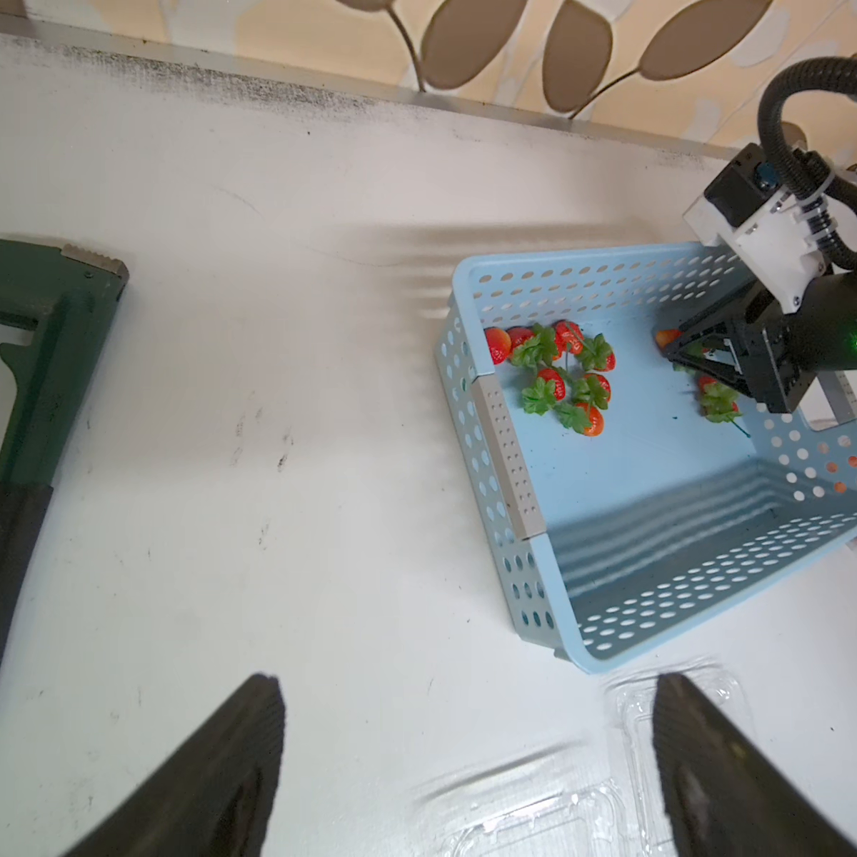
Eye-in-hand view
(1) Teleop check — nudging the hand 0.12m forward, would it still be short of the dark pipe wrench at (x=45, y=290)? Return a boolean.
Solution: True
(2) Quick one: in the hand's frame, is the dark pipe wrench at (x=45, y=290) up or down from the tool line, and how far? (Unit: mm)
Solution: You'd move 36mm up.
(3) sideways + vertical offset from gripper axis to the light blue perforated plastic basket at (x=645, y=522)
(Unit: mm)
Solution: Move the gripper 130mm right and 132mm down.
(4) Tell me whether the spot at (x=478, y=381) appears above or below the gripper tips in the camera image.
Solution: In the camera image, the spot at (x=478, y=381) is above the gripper tips.
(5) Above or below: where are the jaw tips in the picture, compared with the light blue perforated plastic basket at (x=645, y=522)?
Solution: The jaw tips appear below the light blue perforated plastic basket at (x=645, y=522) in the picture.
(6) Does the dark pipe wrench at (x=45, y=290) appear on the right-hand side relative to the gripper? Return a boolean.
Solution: False
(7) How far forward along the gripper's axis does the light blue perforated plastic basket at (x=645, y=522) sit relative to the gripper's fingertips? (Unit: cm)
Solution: Still 22.2cm.
